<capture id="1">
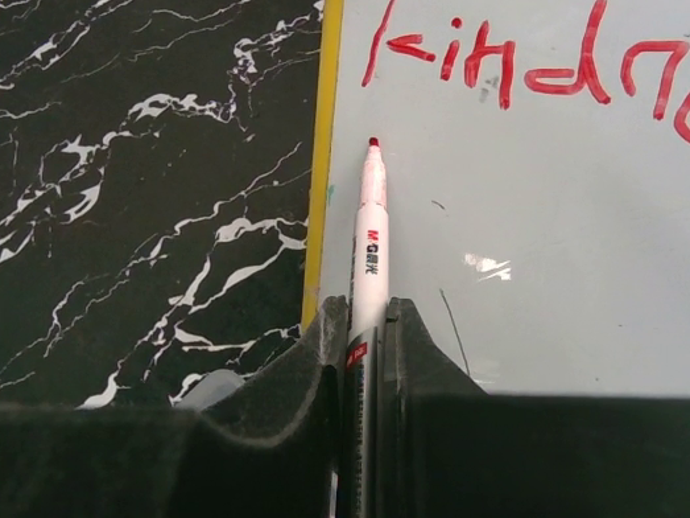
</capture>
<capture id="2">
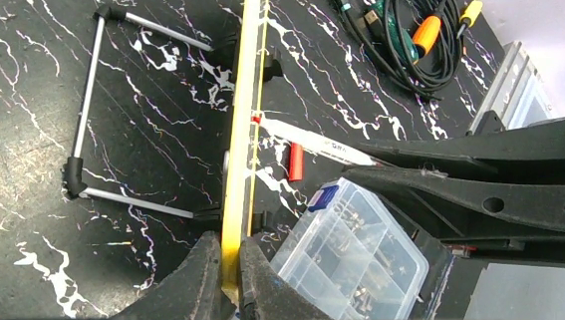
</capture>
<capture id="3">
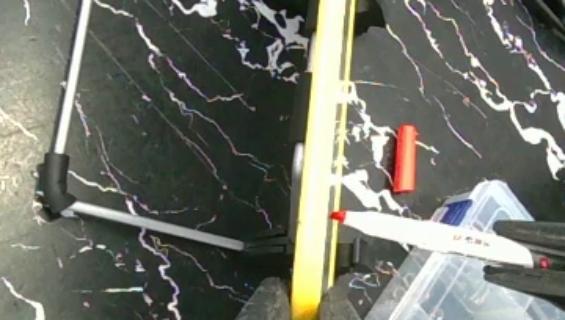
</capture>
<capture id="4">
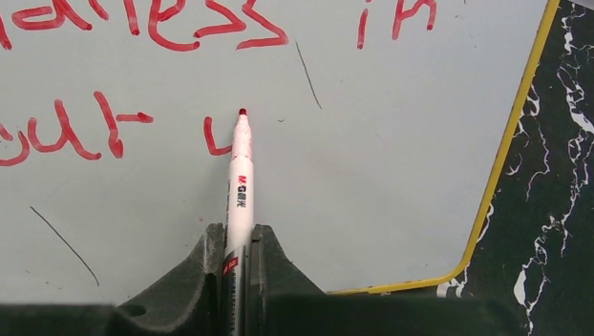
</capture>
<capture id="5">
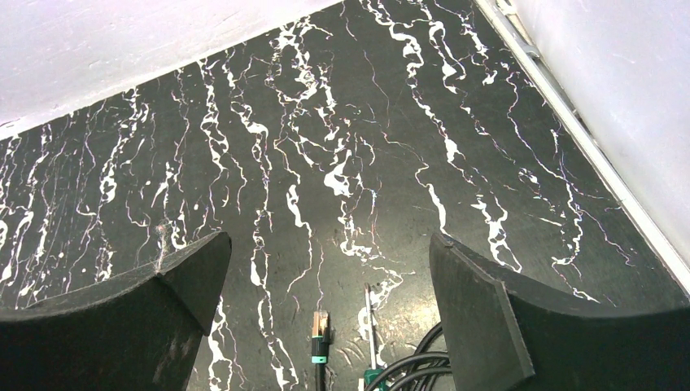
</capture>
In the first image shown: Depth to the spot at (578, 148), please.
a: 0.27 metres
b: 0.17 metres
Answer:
b
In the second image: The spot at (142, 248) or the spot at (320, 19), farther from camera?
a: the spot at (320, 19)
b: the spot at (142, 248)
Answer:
a
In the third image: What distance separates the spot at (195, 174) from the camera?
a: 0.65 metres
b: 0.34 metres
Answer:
b
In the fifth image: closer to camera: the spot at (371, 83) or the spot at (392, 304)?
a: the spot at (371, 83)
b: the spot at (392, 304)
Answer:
b
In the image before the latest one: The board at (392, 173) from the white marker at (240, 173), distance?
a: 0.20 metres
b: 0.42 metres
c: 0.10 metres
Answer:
c
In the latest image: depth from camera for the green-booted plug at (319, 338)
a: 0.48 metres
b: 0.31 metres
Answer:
b
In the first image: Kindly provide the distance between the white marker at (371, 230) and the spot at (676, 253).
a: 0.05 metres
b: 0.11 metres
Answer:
b
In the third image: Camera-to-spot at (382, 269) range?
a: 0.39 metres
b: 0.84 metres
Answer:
a
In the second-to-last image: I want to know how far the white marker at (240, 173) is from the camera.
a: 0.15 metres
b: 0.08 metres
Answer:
a
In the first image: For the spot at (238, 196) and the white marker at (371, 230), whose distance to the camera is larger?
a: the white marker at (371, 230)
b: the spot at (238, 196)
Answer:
b
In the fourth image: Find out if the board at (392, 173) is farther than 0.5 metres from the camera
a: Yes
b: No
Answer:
b
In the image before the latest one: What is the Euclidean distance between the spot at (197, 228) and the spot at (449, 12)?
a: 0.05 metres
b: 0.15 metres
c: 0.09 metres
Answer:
b
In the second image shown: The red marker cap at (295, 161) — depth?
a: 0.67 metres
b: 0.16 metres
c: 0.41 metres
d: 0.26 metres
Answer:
c
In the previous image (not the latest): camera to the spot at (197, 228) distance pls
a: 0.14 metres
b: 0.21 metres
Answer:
b
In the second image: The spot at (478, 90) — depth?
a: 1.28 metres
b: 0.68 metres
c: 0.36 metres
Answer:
b
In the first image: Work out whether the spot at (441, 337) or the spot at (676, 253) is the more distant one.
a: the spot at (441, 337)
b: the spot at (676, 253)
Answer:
a
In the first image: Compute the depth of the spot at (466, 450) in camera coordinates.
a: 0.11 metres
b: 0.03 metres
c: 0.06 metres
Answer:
b
